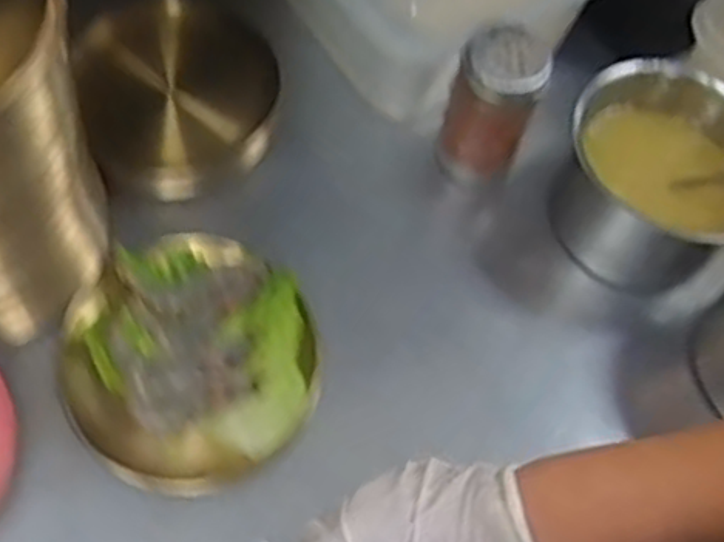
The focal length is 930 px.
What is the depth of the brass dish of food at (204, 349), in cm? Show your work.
Edges: (57, 364), (319, 364)
Physical size ~ 17.1 cm
Size in pixels = 319 - 57 = 262 px
Distance from the camera = focal length * physical size / size in pixels = 930 * 17.1 / 262 = 60.7 cm
